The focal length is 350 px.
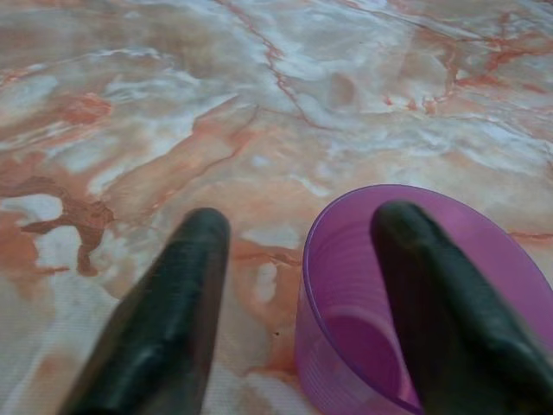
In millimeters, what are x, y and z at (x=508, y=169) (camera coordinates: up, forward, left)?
(29, 276, -183)

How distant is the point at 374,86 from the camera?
345mm

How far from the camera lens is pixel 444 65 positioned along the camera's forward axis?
40.0cm

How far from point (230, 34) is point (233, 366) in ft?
1.17

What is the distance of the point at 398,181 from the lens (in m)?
0.25

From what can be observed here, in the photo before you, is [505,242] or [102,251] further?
[102,251]

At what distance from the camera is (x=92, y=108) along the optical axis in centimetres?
27.1

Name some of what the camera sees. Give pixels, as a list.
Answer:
- cup (346, 286)

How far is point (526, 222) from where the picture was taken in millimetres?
237

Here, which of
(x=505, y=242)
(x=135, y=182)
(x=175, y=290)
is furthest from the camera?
(x=135, y=182)

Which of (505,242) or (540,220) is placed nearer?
(505,242)

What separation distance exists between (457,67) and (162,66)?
326 mm

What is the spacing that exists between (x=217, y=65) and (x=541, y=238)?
0.30 metres

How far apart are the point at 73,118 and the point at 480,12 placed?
618 millimetres

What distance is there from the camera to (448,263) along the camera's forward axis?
70mm

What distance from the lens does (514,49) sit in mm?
461

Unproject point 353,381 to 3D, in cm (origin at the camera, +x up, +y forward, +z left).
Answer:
(-4.4, 8.6, -1.9)

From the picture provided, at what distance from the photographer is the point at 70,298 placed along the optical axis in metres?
0.17
